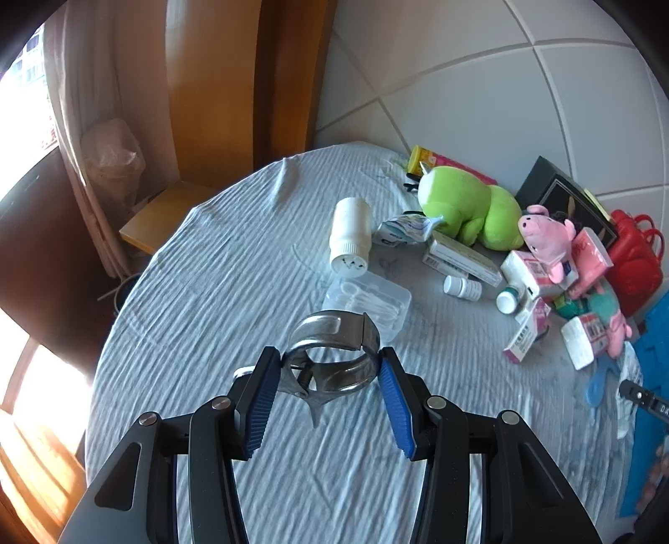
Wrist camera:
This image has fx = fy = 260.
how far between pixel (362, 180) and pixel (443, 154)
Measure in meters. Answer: 0.267
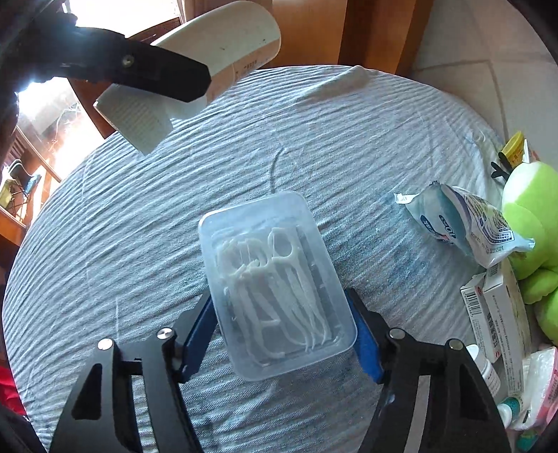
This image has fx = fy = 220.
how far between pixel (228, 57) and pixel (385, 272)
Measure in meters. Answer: 0.151
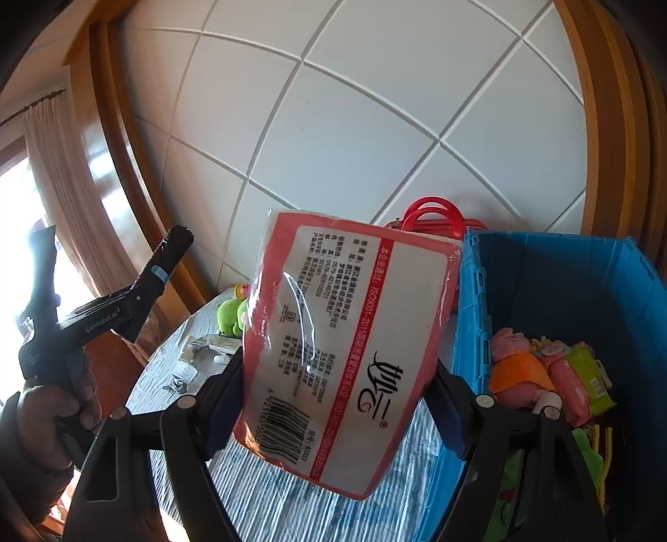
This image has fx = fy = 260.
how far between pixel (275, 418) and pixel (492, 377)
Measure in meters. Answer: 0.379
